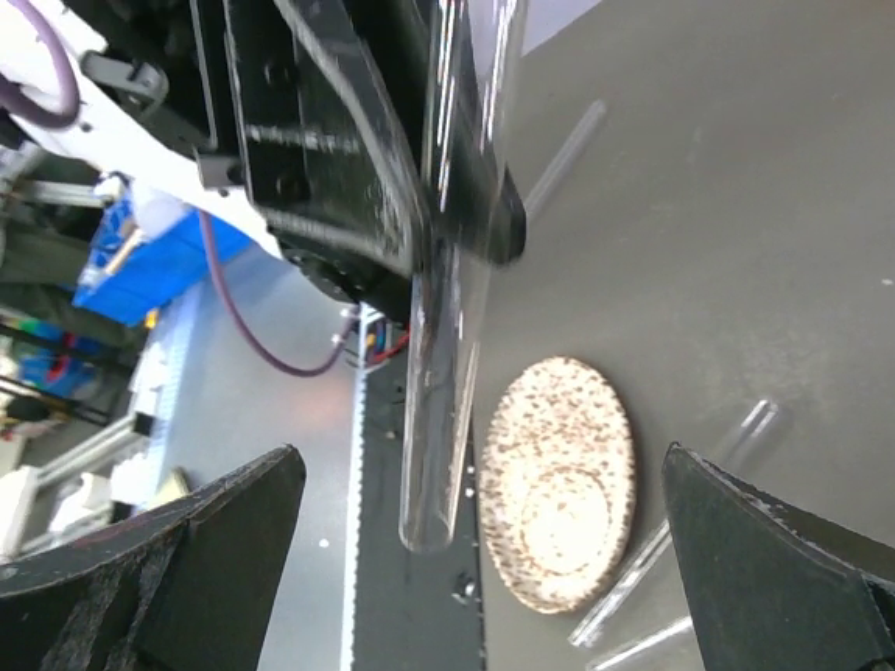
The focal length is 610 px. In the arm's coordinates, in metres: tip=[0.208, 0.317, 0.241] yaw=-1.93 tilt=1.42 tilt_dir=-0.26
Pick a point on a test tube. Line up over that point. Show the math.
Test tube: pixel (452, 307)
Going straight down, the gripper lands at: (726, 597)
Gap right in the image ≈ 0.013 m, after correcting for the viewing angle (in raw pixels, the point is left of the landing spot)
Gap up in the image ≈ 0.021 m
Image right, in the arm's axes = (cos(yaw), sin(yaw)) = (cos(-1.93), sin(-1.93)) = (-0.352, -0.936)
Image up, in the arm's axes = (-sin(yaw), cos(yaw)) = (0.936, -0.352)
Move = gap right · image right + gap up · image up = 0.013 · (-0.352, -0.936) + 0.021 · (0.936, -0.352) = (0.015, -0.020) m
Goal = tip + move = (0.208, 0.317) + (0.015, -0.020) = (0.223, 0.297) m
Distance to move = √(0.015² + (-0.020)²) = 0.025 m
Lined up before moving (within 0.02 m)? 0.025 ≥ 0.02, so no
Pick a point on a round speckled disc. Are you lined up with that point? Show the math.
Round speckled disc: pixel (558, 481)
Going straight down, the gripper lands at: (726, 597)
Gap right in the image ≈ -0.094 m
Gap up in the image ≈ 0.082 m
Image right, in the arm's axes = (cos(yaw), sin(yaw)) = (cos(-1.93), sin(-1.93)) = (-0.352, -0.936)
Image up, in the arm's axes = (-sin(yaw), cos(yaw)) = (0.936, -0.352)
Move = gap right · image right + gap up · image up = -0.094 · (-0.352, -0.936) + 0.082 · (0.936, -0.352) = (0.110, 0.059) m
Goal = tip + move = (0.208, 0.317) + (0.110, 0.059) = (0.318, 0.376) m
Distance to move = √(0.110² + 0.059²) = 0.125 m
Lined up (within 0.02 m)? 0.125 ≥ 0.02, so no
